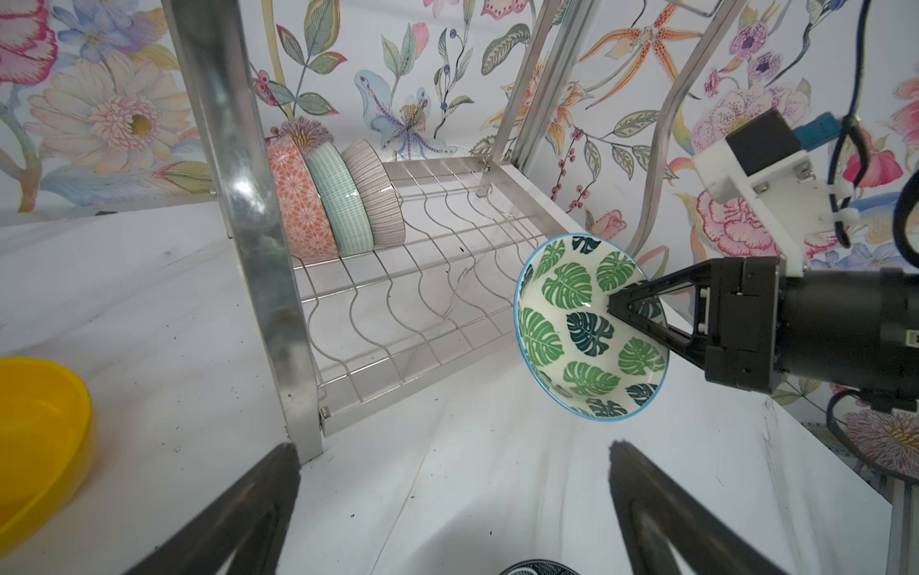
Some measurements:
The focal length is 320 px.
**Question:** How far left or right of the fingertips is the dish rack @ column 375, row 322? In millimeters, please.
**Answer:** Left by 84 millimeters.

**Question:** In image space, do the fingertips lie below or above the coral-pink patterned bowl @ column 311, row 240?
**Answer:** Below.

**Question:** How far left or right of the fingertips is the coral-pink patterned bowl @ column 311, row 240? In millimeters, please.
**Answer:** Left by 127 millimeters.

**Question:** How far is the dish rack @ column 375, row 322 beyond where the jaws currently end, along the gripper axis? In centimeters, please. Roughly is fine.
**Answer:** About 24 centimeters.

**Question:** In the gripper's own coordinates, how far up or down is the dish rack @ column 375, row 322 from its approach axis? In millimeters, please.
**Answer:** Down by 110 millimeters.

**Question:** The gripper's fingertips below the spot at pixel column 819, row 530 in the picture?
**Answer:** No.

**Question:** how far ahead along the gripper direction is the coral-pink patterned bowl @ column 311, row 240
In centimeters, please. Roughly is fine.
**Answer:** About 22 centimeters.

